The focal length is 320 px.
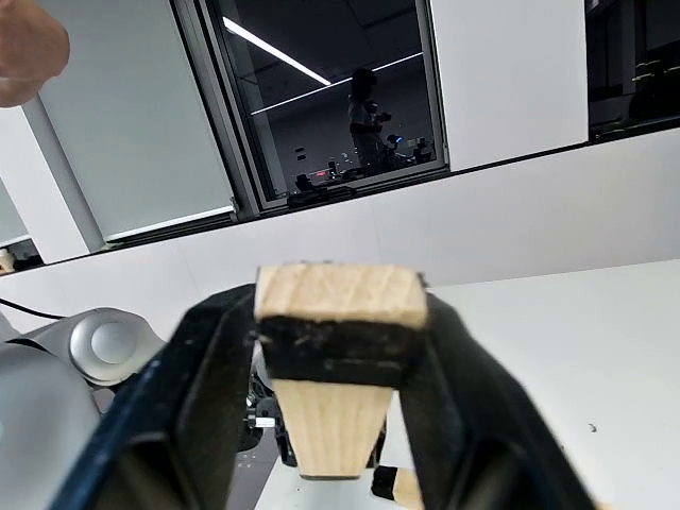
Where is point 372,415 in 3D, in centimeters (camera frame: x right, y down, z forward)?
(1.1, 4.0, 9.0)

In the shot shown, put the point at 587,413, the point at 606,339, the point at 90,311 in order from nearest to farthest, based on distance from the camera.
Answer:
the point at 90,311
the point at 587,413
the point at 606,339

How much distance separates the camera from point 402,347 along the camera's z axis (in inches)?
2.62

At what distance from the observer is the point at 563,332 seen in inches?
22.60

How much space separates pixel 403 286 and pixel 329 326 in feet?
0.053

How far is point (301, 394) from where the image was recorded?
7.8cm

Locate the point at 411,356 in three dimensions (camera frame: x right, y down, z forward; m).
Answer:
(0.018, 0.018, 0.070)

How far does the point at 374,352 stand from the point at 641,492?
0.448 meters

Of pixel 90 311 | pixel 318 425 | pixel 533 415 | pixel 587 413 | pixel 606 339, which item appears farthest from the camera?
pixel 606 339

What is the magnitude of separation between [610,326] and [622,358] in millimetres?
89

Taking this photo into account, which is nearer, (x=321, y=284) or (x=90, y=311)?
(x=321, y=284)

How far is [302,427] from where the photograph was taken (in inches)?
3.78

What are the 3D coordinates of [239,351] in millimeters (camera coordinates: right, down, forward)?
(-23, 19, 80)

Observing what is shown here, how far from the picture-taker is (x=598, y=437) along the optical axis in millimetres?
386

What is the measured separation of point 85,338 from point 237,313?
305 mm

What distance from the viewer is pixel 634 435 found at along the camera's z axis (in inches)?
14.80

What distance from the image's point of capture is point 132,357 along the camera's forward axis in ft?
1.044

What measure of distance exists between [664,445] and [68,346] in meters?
0.630

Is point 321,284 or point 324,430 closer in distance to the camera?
point 321,284

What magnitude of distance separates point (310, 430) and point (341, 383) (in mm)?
34

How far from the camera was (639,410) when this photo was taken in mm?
402

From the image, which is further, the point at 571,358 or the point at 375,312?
the point at 571,358

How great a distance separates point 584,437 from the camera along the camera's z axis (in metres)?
0.391
